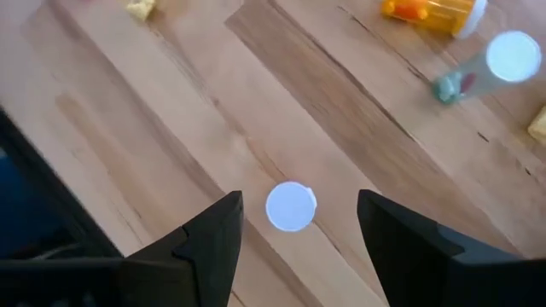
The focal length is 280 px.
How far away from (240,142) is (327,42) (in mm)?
102

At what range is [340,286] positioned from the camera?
0.206 m

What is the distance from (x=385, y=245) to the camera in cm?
8.4

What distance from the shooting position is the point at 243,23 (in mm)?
215

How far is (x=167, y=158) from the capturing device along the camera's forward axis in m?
0.216

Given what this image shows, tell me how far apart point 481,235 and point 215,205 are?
20.7cm

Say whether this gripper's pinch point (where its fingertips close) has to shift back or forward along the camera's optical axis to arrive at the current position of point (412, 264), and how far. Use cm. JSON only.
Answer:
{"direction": "back", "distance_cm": 3.8}

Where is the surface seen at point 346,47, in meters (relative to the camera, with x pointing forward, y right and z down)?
(0.209, 0.052, -0.081)

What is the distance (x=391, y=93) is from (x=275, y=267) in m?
0.157

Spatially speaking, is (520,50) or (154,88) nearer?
(520,50)

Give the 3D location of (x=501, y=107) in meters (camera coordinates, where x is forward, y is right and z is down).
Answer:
(0.201, 0.164, -0.034)

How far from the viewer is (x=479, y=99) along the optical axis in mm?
202

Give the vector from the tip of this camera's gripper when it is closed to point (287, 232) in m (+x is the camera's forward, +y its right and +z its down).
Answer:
(0.100, -0.004, 0.041)

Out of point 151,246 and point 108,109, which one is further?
point 108,109

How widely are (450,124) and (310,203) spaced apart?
13.4 centimetres

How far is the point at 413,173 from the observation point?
204 mm

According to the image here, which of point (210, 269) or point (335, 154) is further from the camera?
point (335, 154)

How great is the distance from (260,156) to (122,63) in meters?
0.135

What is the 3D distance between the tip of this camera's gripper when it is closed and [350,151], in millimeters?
110

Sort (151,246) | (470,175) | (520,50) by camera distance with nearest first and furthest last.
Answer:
(151,246)
(520,50)
(470,175)

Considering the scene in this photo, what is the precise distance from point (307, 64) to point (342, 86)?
0.104 feet

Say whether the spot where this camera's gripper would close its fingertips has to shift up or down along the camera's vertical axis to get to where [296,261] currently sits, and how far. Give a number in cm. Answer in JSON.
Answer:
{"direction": "down", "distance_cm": 6.3}

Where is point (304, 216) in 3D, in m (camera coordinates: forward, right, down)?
(0.144, 0.014, 0.033)

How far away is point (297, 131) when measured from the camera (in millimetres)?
210

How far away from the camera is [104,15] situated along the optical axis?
223 mm

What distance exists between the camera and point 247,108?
0.699 feet

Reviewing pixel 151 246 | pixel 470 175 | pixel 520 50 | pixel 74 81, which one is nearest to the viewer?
pixel 151 246
